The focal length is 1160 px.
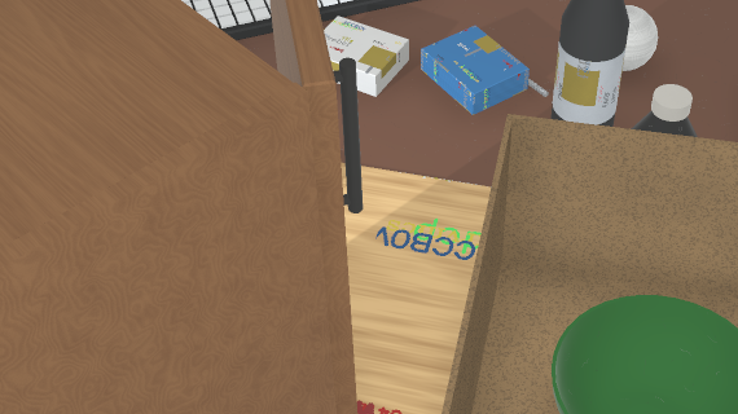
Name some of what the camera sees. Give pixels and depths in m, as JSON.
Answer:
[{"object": "bottle", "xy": [593, 34], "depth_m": 1.013}, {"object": "box", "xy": [368, 51], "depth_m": 1.193}, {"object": "bowl", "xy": [660, 381], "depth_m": 0.911}]

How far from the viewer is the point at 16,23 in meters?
0.52

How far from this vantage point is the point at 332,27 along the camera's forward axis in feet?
4.01

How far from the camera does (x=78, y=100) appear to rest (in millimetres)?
481

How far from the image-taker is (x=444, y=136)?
3.739 ft

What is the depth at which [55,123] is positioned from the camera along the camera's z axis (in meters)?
0.47

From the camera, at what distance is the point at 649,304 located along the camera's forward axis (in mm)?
899

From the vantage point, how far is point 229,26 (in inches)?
49.31

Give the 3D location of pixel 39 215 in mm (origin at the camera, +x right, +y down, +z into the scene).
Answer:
(-123, 3, 434)

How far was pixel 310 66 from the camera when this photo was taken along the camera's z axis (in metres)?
0.49

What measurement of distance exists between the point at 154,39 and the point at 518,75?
70.0cm

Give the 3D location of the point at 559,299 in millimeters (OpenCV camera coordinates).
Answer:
(162, 78, 982)
